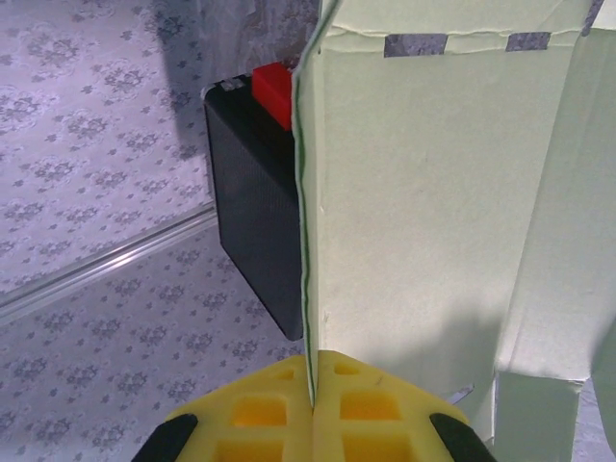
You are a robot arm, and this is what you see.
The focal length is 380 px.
Estimate how far from the lens the spot at 115,370 is. Reply in plain English. The spot at 115,370 sits 0.668 m from the camera.
Estimate how far from the lens the spot at 580,104 is. Reply in plain English. The spot at 580,104 sits 0.133 m from the camera.
Estimate how far from the lens the spot at 362,432 is. Reply in plain English. The spot at 362,432 sits 0.059 m from the camera.
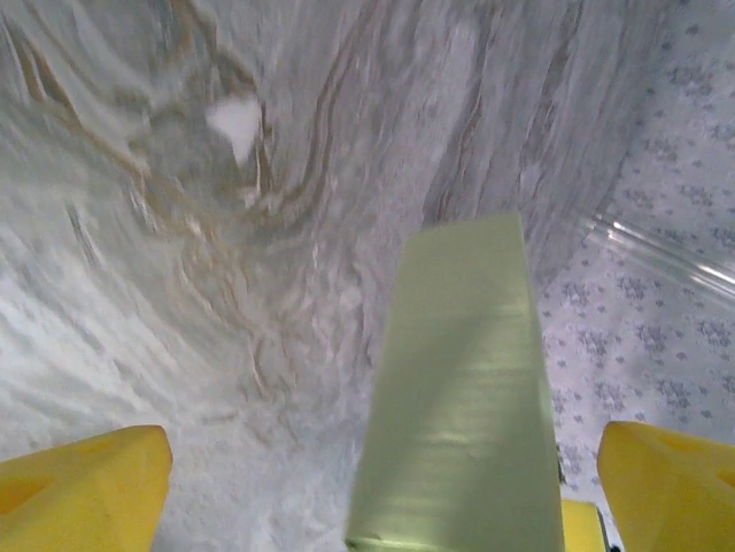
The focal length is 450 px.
Estimate how far from the lens the spot at 179,411 is. Reply in plain English. The spot at 179,411 sits 0.199 m from the camera.
Estimate how far from the lens the spot at 671,90 is. Reply in plain English. The spot at 671,90 sits 0.519 m from the camera.
Estimate how far from the lens the spot at 374,135 is. Reply in plain English. The spot at 374,135 sits 0.197 m from the camera.
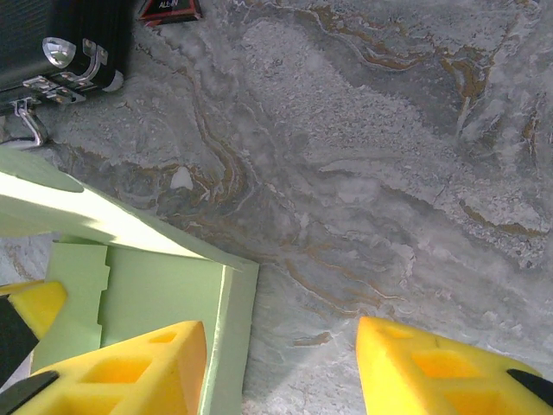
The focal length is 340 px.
Estimate how far from the lens the spot at 162,340 is. Reply in plain English. The spot at 162,340 sits 0.079 m from the camera.
Estimate how far from the lens the spot at 185,38 is. Reply in plain English. The spot at 185,38 sits 0.276 m from the camera.
Estimate how far from the lens the spot at 361,22 is. Reply in plain English. The spot at 361,22 sits 0.214 m from the camera.
